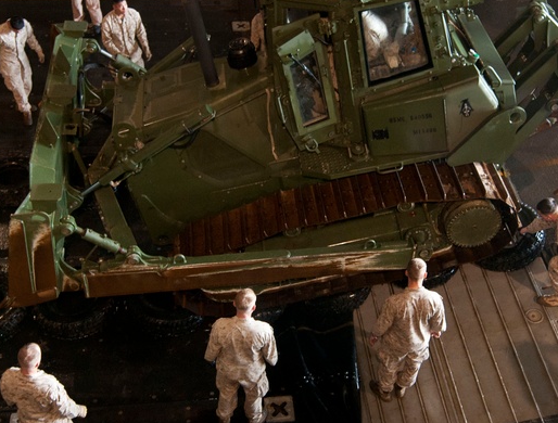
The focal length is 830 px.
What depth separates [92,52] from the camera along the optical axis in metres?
8.98

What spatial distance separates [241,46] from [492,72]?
2.40 meters

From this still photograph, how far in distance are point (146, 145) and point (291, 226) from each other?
60.5 inches

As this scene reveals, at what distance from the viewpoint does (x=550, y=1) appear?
12.0 metres

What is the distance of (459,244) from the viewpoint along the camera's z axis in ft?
25.2

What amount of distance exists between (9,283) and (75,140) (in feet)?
6.37

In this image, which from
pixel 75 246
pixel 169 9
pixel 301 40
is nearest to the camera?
pixel 301 40

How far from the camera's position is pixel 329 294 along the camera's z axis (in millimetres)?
7884

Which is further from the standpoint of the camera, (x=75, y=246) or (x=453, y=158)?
(x=75, y=246)

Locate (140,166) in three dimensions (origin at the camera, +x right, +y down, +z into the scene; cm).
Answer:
(-128, -42, 770)

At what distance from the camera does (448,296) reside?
8159 mm

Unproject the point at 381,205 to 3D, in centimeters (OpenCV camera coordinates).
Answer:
(94, -6, 756)

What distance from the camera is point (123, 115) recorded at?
8126mm

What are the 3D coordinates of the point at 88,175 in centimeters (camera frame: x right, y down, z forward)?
(-185, -35, 806)

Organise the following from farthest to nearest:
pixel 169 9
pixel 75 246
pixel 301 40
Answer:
pixel 169 9 → pixel 75 246 → pixel 301 40

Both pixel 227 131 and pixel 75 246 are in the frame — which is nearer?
pixel 227 131

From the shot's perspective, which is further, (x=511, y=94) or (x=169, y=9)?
(x=169, y=9)

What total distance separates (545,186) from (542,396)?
288 centimetres

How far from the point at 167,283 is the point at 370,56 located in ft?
8.82

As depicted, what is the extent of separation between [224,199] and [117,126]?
1225 millimetres

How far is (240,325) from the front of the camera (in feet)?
21.8

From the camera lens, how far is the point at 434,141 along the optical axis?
24.6 ft

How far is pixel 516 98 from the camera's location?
8.15 meters
